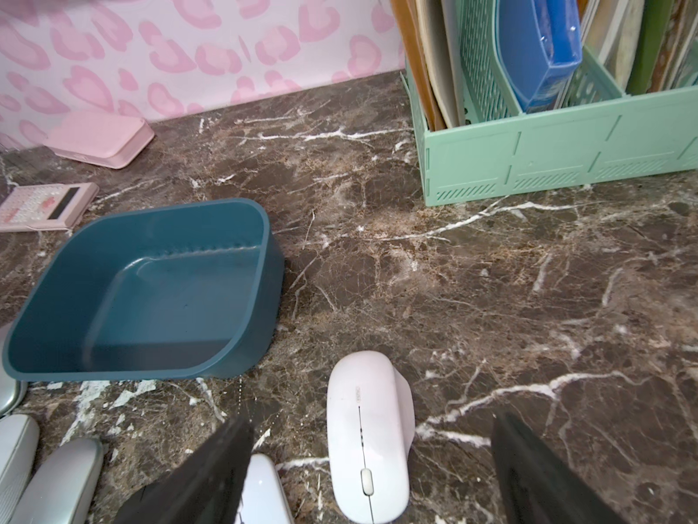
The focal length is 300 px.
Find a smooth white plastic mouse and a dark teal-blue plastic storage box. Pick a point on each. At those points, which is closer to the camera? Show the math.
Smooth white plastic mouse: pixel (368, 392), depth ≈ 22.6 cm
Dark teal-blue plastic storage box: pixel (155, 297), depth ≈ 34.3 cm
Comparison: 22.6 < 34.3
Closer to the camera: smooth white plastic mouse
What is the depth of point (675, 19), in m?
0.233
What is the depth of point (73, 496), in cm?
24.0
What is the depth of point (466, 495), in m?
0.211
